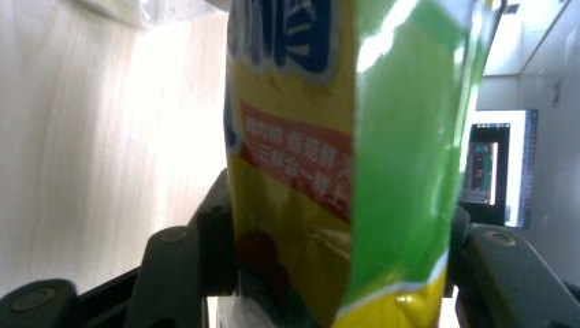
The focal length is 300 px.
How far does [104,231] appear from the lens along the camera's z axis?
174mm

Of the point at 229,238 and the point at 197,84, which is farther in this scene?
the point at 197,84

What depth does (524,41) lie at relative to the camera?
3.048 meters

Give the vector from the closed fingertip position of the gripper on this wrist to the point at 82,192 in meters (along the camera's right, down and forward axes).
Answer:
(-0.122, 0.009, 0.049)

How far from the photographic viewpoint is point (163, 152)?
0.673ft

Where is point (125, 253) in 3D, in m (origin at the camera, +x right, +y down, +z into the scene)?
(-0.104, 0.057, 0.188)

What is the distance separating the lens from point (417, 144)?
0.048m

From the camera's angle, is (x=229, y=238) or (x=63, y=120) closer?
(x=229, y=238)

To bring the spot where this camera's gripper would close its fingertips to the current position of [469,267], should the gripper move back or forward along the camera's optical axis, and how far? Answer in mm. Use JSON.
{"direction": "back", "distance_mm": 44}

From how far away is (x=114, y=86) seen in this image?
17.0cm

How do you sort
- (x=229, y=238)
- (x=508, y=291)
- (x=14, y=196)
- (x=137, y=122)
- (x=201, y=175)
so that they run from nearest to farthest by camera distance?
1. (x=508, y=291)
2. (x=229, y=238)
3. (x=14, y=196)
4. (x=137, y=122)
5. (x=201, y=175)

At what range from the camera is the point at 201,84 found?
23.0cm

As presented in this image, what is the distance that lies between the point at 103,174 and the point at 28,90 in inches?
2.13

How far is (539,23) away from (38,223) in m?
4.154

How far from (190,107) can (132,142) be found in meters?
0.055

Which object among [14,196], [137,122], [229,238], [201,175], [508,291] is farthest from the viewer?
[201,175]

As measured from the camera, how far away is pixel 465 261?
0.230 feet

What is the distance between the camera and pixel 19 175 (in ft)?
0.446

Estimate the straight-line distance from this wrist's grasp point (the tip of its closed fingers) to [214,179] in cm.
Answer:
16.1

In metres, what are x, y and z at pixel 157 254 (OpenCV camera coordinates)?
(-0.029, 0.020, 0.064)

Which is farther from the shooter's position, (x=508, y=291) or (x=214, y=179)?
(x=214, y=179)

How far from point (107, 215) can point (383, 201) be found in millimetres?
178

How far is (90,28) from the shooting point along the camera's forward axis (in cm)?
15.5

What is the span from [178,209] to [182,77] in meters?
0.098

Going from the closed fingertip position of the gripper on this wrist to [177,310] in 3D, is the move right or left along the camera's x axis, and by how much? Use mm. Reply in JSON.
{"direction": "left", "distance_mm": 28}

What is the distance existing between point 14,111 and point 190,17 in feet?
0.403

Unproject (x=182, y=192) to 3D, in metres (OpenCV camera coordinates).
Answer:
(-0.081, 0.021, 0.225)
